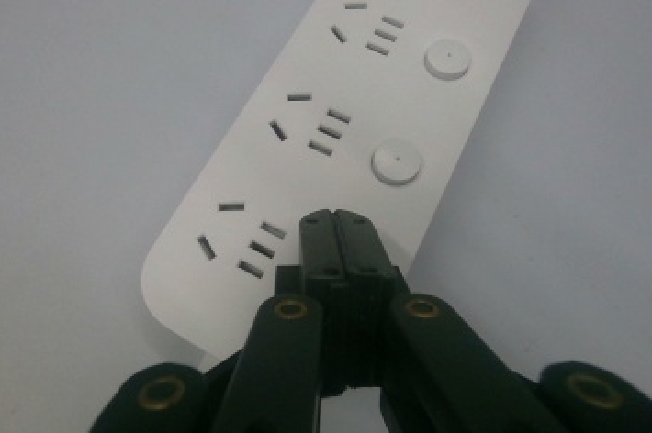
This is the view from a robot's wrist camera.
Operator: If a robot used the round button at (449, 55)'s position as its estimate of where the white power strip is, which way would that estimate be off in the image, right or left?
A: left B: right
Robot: B
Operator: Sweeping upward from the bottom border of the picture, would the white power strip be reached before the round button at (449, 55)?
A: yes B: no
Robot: A
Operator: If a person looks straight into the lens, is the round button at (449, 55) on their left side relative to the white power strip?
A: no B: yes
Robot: B
